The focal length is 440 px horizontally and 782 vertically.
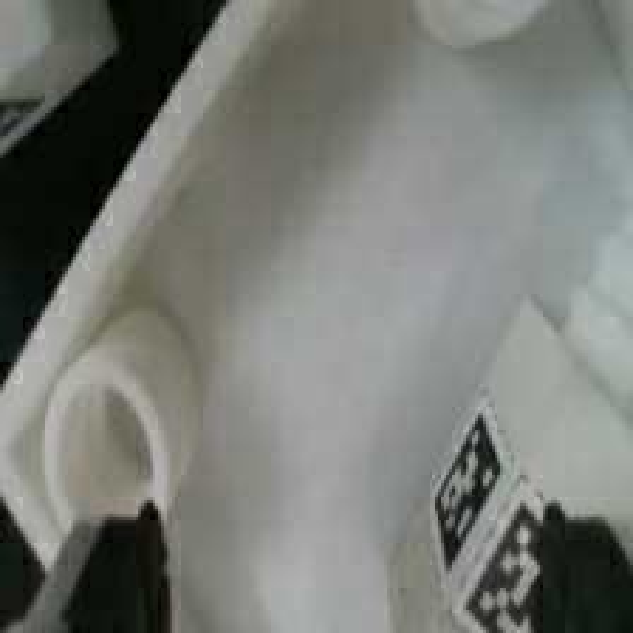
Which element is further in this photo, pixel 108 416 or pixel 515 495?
pixel 108 416

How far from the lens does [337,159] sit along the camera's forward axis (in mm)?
122

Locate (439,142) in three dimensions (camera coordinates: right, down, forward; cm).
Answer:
(3.2, -2.5, 12.0)

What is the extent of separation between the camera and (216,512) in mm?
142

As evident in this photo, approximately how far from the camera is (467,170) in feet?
0.395

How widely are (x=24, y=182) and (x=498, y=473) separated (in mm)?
138

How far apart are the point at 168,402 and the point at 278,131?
0.050m

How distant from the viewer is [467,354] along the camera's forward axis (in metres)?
0.128

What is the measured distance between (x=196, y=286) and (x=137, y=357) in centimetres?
2.4

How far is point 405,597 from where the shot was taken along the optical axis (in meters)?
0.125

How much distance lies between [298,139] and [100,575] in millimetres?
78

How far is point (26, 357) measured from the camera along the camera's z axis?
0.363 feet

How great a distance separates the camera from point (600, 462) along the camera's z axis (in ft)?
0.325

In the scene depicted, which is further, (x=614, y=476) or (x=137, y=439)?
(x=137, y=439)

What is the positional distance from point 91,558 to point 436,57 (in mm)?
100

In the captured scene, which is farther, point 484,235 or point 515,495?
point 484,235

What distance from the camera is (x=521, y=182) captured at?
0.393 feet

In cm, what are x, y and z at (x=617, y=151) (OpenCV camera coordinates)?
(7.7, -2.4, 11.7)

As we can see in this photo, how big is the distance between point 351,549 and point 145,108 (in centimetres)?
9.6

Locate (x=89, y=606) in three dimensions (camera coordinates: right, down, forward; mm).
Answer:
(-34, 24, 65)

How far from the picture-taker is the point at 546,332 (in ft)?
0.369
